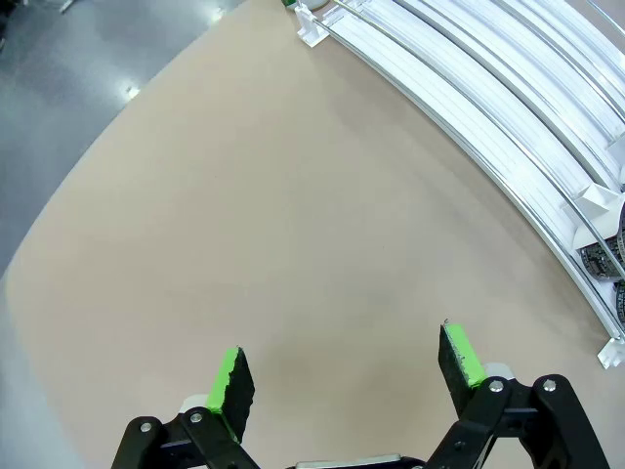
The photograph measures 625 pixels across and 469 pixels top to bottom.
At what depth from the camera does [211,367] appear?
263 millimetres

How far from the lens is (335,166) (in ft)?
0.852

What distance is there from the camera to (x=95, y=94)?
148.2 centimetres

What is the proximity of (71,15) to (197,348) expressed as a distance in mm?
2712

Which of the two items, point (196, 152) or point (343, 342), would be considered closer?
point (343, 342)

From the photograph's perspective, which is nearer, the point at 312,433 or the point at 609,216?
the point at 609,216

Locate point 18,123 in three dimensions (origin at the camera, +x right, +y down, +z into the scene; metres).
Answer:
(-1.929, -0.758, 1.646)

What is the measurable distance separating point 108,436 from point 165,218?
0.234m

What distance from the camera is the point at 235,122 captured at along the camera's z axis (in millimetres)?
281

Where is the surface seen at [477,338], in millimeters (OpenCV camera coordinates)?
(117, 70, 226)

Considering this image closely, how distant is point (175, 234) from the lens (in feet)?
0.923

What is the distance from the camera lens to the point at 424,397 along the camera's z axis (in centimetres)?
22.9

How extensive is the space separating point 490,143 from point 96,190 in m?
0.357

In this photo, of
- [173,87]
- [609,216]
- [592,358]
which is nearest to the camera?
[609,216]

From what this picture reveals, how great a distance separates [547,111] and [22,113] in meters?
2.621

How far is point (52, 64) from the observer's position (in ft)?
5.390

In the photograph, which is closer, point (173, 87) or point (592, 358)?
point (592, 358)

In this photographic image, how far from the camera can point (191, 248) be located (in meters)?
0.277

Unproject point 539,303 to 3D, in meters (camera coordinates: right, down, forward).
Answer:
(0.166, 0.047, 0.219)

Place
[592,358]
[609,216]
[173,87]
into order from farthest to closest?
[173,87] → [592,358] → [609,216]

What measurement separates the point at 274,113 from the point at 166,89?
0.122m

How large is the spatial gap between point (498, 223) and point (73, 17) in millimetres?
2762

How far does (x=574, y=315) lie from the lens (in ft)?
0.692
